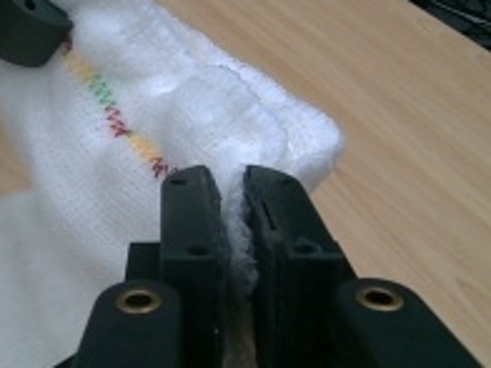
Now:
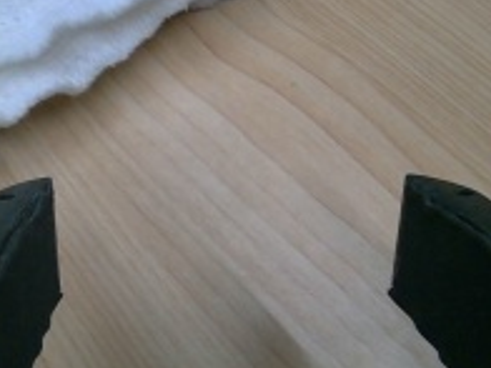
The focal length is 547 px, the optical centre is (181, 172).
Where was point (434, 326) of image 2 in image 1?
on the gripper
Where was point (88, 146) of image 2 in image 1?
out of view
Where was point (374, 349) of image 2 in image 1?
out of view
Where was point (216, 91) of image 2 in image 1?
out of view
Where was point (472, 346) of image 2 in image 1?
on the gripper
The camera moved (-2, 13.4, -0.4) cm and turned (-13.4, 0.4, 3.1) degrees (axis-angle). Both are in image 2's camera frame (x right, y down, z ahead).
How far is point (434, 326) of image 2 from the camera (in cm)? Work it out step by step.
Match in image 1: it moves with the camera, so can't triangulate
Estimated depth ≈ 8.4 cm
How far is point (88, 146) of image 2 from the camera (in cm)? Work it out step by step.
Match in image 1: out of view, so can't triangulate
Estimated depth ≈ 14.5 cm
